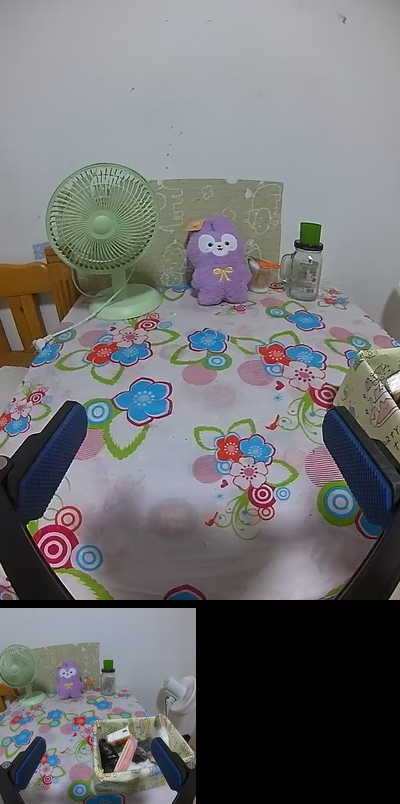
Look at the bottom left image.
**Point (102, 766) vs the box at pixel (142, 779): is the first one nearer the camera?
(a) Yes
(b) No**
b

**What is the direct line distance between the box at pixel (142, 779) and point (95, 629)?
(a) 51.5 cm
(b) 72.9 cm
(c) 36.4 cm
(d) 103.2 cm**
b

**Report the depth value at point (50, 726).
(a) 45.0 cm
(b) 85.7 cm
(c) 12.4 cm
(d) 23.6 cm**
a

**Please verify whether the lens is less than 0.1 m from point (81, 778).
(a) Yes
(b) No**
b

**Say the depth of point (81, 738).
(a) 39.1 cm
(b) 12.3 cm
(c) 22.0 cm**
a

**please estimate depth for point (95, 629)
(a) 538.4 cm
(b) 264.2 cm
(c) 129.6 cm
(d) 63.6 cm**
d

